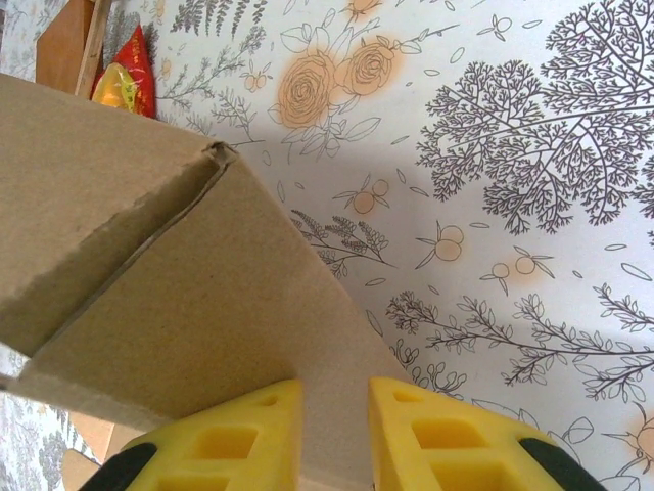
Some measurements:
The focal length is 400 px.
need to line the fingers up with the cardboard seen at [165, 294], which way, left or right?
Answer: left
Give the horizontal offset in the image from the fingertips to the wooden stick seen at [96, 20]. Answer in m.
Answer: left 0.203 m
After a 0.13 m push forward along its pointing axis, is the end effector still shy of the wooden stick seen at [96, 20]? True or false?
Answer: true
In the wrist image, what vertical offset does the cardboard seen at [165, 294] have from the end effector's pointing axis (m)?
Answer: up 0.037 m
